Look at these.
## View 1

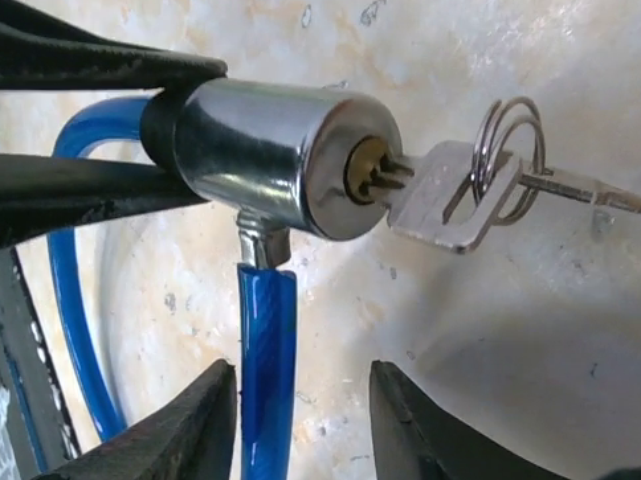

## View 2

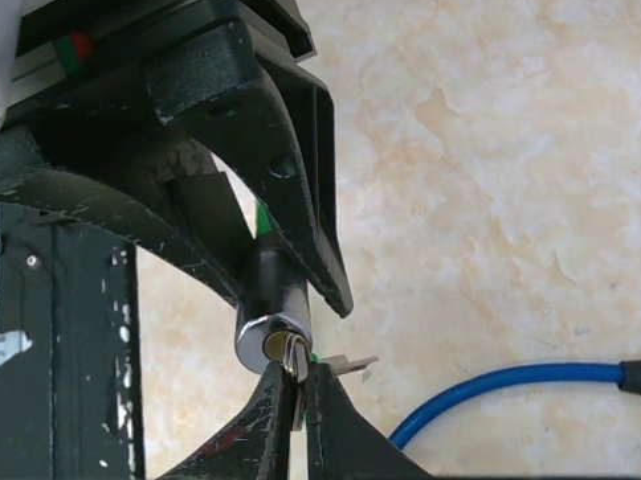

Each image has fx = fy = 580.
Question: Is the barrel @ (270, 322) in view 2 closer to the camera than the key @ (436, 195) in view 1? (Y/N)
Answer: N

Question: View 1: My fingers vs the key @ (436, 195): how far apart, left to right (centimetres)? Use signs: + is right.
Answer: 2.1

